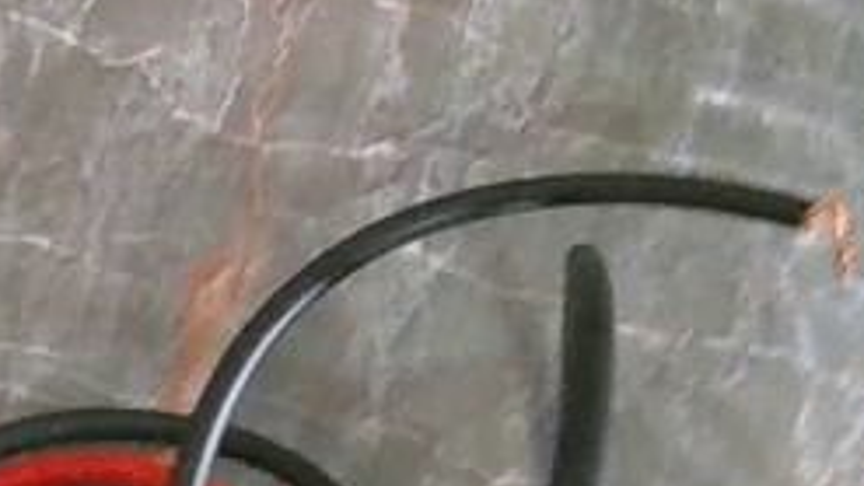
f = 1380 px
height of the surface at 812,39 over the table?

0mm

